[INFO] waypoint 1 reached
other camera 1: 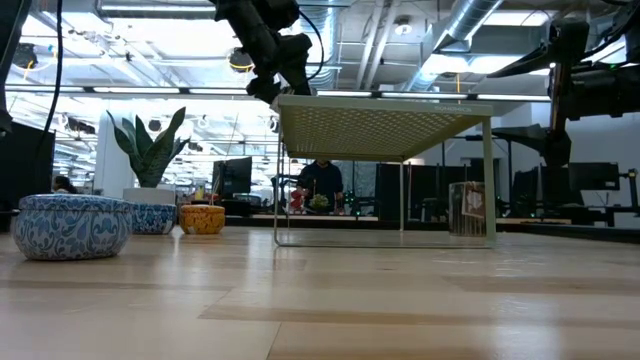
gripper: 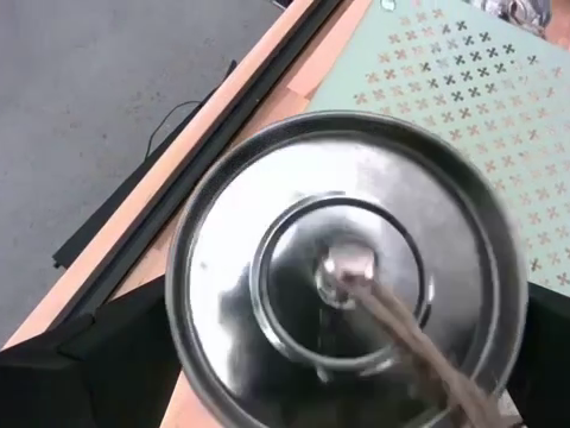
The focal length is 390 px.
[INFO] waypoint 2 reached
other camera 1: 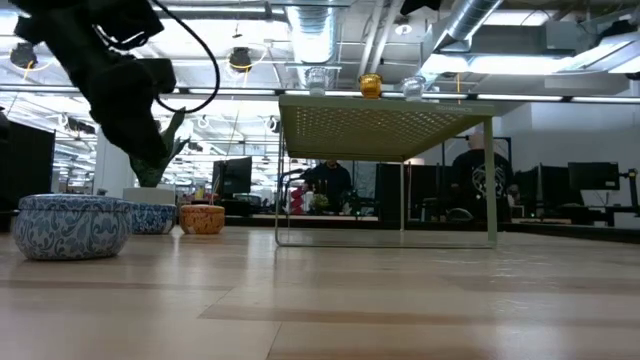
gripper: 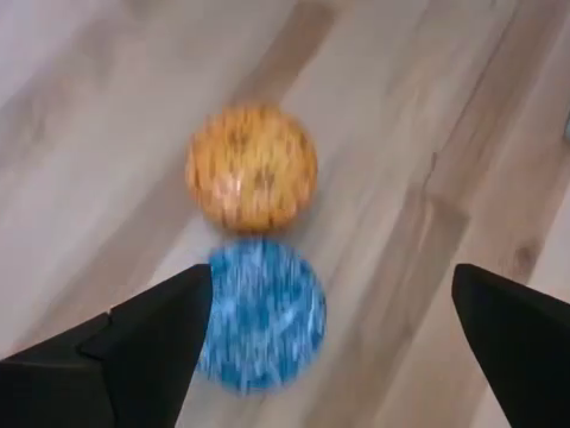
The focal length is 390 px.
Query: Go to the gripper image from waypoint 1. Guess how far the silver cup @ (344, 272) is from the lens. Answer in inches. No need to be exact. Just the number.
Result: 3
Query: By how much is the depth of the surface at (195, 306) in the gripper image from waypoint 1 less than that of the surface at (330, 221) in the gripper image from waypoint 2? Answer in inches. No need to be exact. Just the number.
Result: 5
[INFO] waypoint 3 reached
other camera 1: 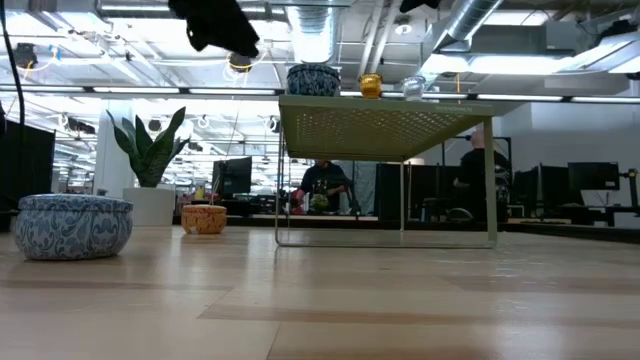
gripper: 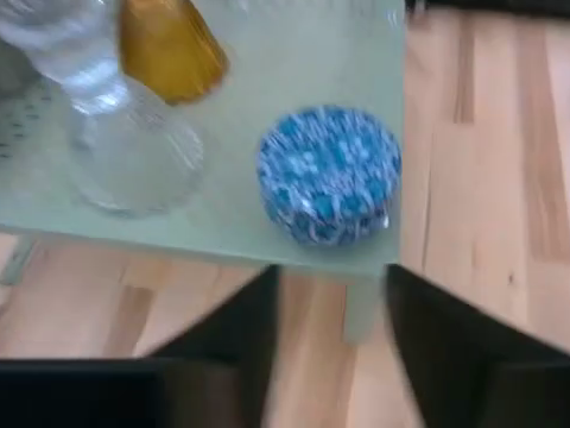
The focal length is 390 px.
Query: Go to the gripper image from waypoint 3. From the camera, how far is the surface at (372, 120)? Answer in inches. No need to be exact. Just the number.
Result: 7
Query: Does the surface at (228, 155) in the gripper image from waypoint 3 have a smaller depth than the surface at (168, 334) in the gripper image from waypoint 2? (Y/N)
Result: N.
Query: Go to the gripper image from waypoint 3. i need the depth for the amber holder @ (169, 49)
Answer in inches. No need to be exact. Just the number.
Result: 9
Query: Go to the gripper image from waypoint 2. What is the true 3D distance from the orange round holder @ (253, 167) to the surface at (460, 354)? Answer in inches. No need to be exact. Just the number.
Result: 5
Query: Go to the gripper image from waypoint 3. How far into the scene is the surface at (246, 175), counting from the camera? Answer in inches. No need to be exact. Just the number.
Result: 8
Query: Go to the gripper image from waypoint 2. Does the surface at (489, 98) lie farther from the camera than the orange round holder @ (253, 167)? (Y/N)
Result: Y.
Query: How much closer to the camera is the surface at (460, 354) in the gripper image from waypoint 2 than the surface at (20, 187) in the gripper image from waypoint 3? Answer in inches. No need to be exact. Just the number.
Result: 1
